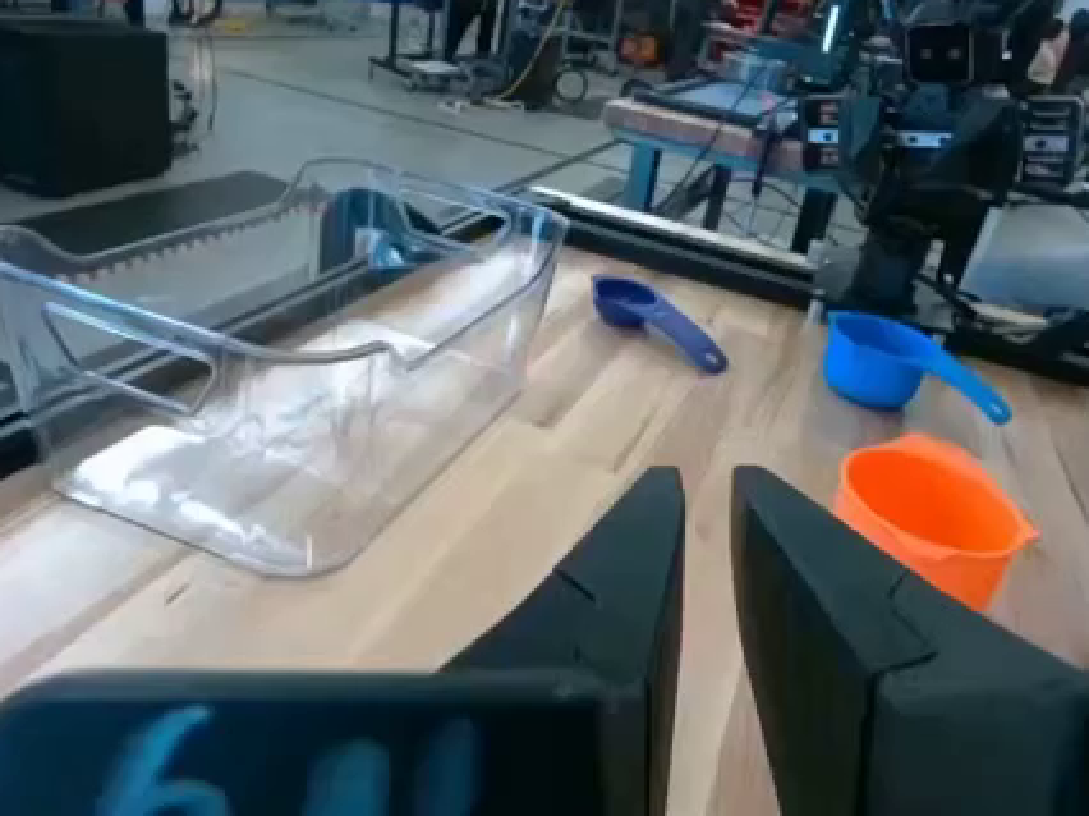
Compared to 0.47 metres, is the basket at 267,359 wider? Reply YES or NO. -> NO.
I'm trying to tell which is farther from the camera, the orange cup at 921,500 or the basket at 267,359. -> orange cup
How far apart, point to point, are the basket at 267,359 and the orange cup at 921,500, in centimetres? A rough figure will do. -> 31
